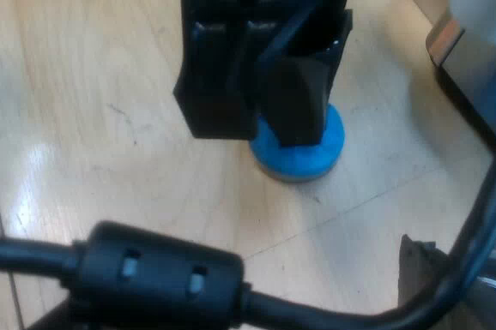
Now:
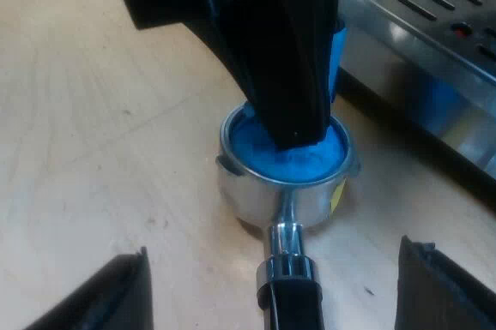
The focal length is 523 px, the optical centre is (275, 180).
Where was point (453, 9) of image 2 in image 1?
out of view
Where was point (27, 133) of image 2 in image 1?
[216, 208]
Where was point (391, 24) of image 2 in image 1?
out of view
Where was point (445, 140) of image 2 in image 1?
out of view
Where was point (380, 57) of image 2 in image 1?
out of view
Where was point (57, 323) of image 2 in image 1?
on the gripper
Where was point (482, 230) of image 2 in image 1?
out of view
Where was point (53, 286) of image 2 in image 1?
out of view
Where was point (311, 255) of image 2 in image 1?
out of view
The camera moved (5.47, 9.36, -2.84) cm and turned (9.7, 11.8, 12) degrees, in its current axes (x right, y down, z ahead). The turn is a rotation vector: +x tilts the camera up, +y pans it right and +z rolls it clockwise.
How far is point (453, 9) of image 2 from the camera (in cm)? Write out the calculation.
In image 1: out of view, so can't triangulate
Depth by eye ~ 27.7 cm
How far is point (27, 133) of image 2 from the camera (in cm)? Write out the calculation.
In image 1: (216, 208)
Lens distortion: small
Corrected for the turn = (216, 208) rotated by (-9.7, -11.8, -12) degrees = (118, 326)
Disparity in y = 326 - 133 = 193 px
Pixels from centre = 326 - 180 = 146 px
Depth = (focal length * move down - pixels from centre * move ahead) / disparity = (523 * 9.36 - 146 * (-2.84)) / 193 = (4895.28 - (-414.64)) / 193 = 5309.92 / 193 = 27.5 cm
